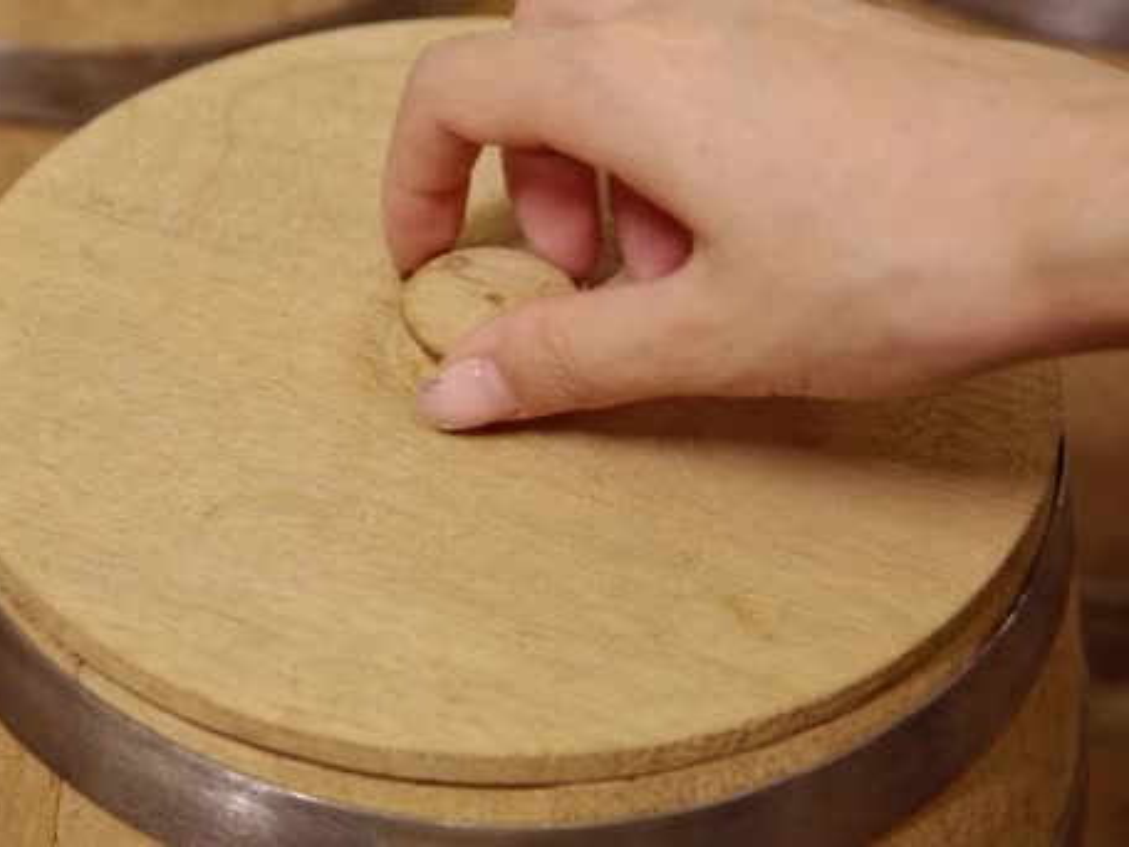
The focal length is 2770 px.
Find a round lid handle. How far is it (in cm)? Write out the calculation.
Position in the image: (474, 293)
Edges: (404, 318), (553, 266)
Size in pixels = √((553 - 404)² + (318 - 266)²) = 158 px
True size ≈ 3.3 cm
Depth = focal length · true size / size in pixels = 2770 · 3.3 / 158 = 57.9 cm
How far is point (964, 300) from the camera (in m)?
0.52
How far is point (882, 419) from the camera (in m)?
0.58
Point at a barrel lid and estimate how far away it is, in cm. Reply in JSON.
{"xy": [372, 528], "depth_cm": 55.8}
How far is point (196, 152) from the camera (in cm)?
64.5
